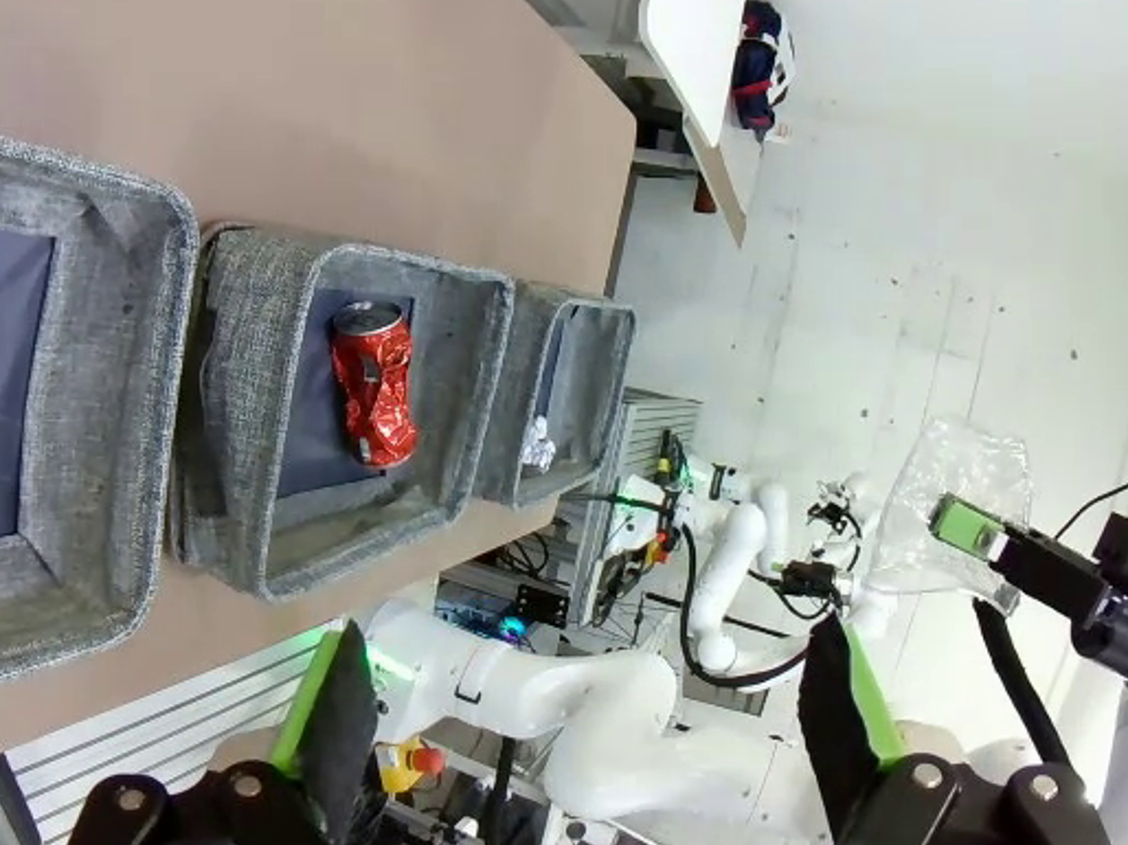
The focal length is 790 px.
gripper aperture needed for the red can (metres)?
It's about 0.048m across.
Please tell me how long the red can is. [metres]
Best guess, 0.128m.
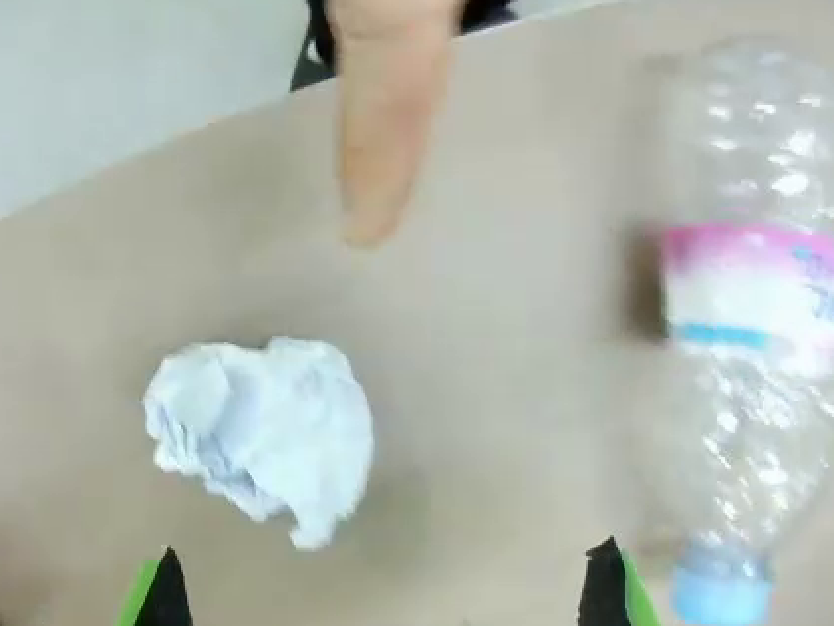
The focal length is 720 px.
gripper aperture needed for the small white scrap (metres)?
It's about 0.059m across.
